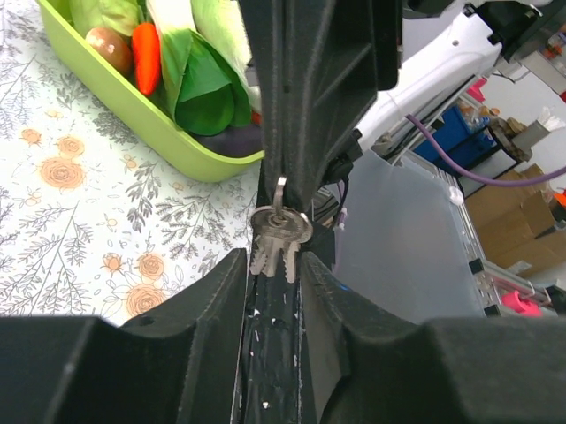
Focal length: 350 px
**How long would a straight line from the spot at pixel 52,71 to the spot at pixel 301,406 be? In centimeters, please.**
51 centimetres

**What's the distance from my viewpoint to the spot at pixel 346,325? In centimeters, please.**
7 centimetres

**How far is the spot at pixel 36,150 from where the picture was taken? In centimeters, please.**
37 centimetres

**What's the camera's distance to the spot at pixel 225,55? In centimeters, please.**
45 centimetres

